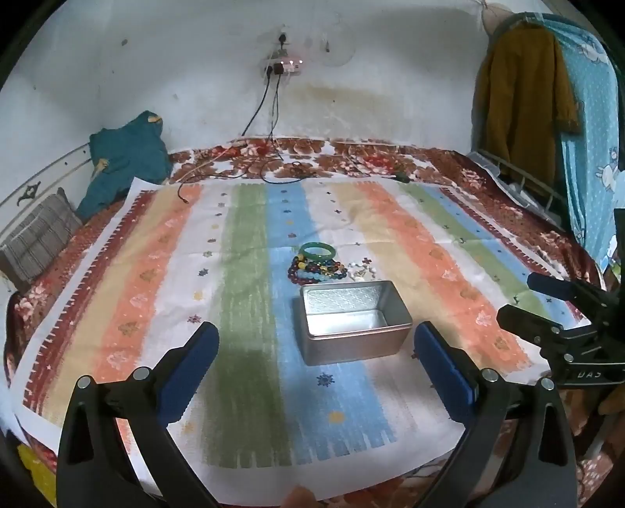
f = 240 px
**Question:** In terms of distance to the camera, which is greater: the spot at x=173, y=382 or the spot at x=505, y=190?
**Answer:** the spot at x=505, y=190

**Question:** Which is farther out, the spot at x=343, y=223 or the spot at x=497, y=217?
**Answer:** the spot at x=497, y=217

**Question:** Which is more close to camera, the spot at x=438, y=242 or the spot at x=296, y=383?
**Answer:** the spot at x=296, y=383

